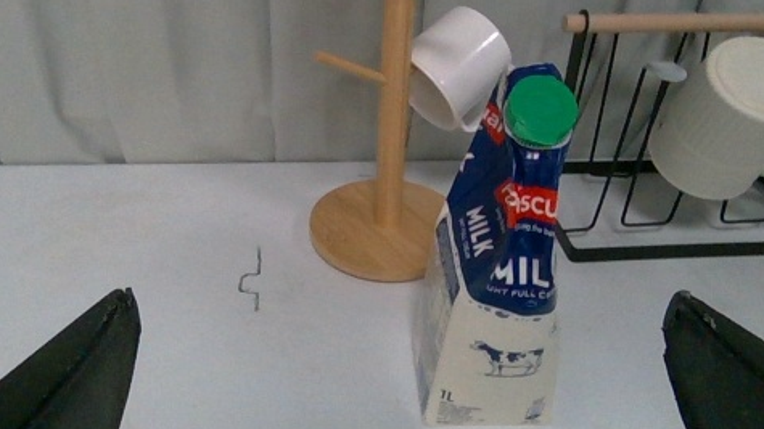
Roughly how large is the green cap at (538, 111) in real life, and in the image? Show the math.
True size: about 2.9 cm
Opposite edges: (505, 111), (576, 111)
Size in pixels = 576 - 505 = 71 px
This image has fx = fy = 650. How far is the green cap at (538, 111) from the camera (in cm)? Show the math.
Depth = focal length * true size / size in pixels = 650 * 2.9 / 71 = 26.5 cm
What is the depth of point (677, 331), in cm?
9.7
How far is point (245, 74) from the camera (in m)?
0.543
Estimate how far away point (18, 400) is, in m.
0.073
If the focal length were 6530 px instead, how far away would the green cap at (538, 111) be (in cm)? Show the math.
Depth = focal length * true size / size in pixels = 6530 * 2.9 / 71 = 266.7 cm
